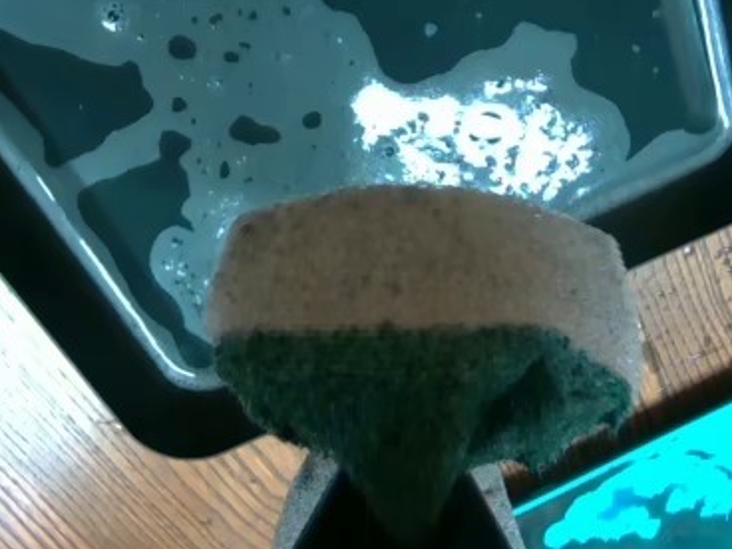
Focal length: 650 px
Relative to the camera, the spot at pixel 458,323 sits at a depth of 2.9 inches.
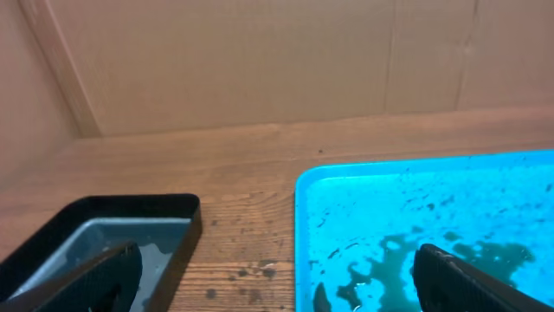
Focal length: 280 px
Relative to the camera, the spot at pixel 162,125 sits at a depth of 25.4 inches.
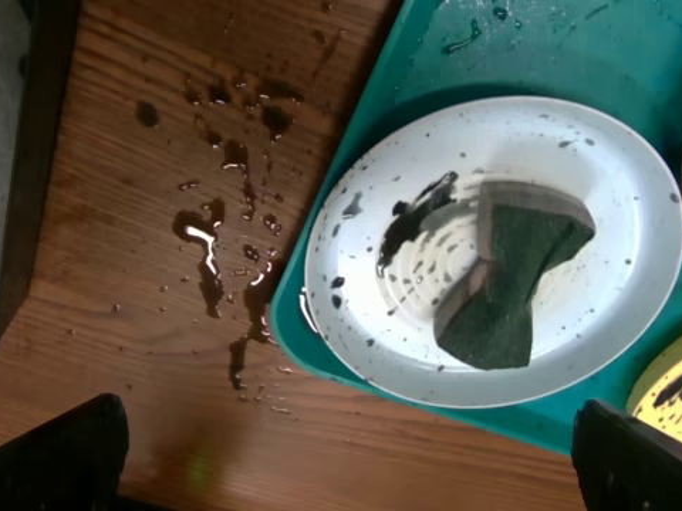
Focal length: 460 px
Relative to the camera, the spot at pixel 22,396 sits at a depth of 12.8 inches.
